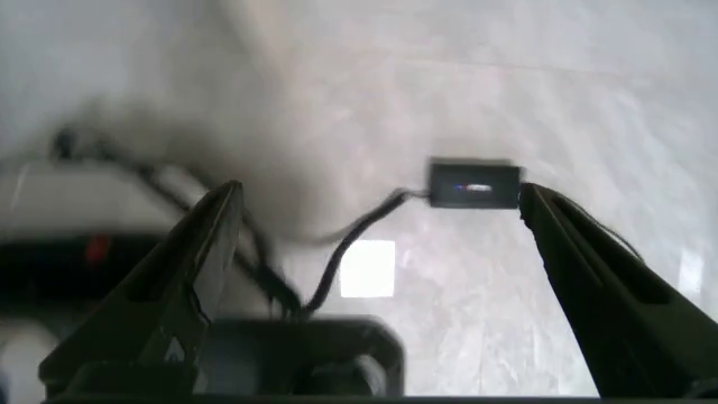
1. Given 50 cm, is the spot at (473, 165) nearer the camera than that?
no
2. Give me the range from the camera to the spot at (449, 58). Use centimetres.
approximately 75.5 cm
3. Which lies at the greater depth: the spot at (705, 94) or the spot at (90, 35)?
the spot at (705, 94)
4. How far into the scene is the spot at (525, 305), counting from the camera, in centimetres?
approximately 82.3 cm
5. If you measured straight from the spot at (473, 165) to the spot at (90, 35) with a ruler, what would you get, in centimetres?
approximately 80.0 cm
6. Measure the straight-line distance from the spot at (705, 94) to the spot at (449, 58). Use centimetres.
approximately 58.9 cm
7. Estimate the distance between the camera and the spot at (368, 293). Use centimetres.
approximately 80.9 cm
